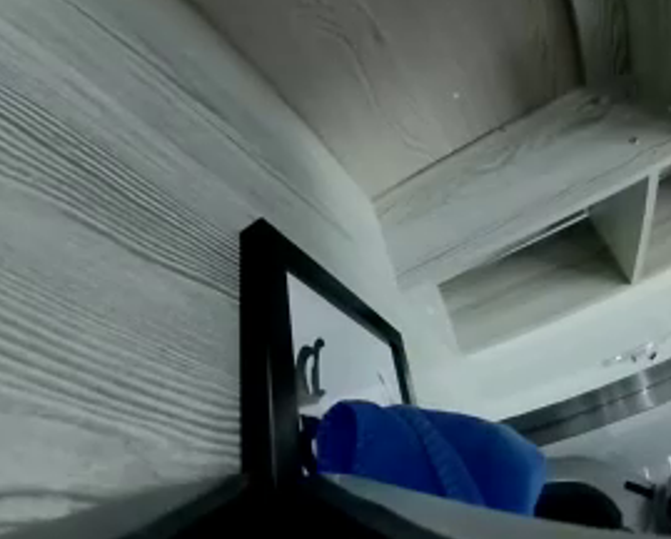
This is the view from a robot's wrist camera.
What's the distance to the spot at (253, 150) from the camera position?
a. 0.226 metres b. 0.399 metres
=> a
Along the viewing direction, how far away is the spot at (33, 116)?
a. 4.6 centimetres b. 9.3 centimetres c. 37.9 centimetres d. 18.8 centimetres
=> b
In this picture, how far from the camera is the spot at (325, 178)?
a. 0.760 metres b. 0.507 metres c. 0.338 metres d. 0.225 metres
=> c
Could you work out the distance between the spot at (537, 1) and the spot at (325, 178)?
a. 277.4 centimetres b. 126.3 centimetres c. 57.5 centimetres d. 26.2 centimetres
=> d
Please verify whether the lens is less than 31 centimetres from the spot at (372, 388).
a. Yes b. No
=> a
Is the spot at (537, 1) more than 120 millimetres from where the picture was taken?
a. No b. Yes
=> b
